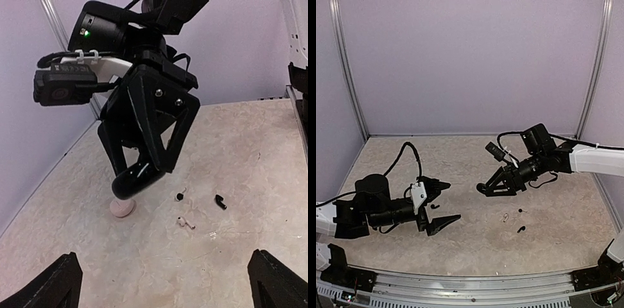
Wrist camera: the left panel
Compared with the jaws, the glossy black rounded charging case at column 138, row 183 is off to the left.
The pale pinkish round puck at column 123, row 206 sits 34.4 cm from the gripper's fingertips.
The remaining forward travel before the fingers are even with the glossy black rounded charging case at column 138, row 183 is 8.0 cm.
